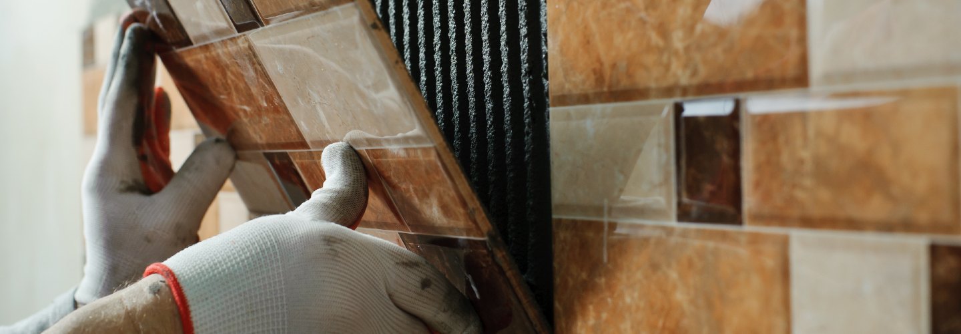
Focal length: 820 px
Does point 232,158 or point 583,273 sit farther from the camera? point 232,158
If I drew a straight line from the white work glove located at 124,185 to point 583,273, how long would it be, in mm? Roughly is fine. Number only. 352
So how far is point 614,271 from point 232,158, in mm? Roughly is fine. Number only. 334
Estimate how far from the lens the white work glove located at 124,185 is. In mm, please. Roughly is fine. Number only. 608
